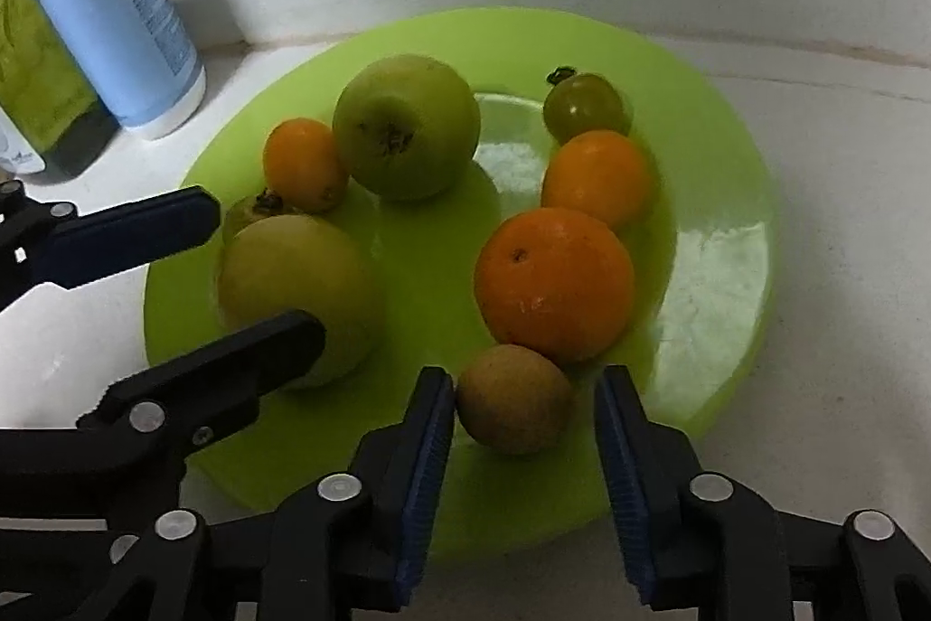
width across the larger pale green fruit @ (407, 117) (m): 0.048
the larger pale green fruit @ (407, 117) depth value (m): 0.169
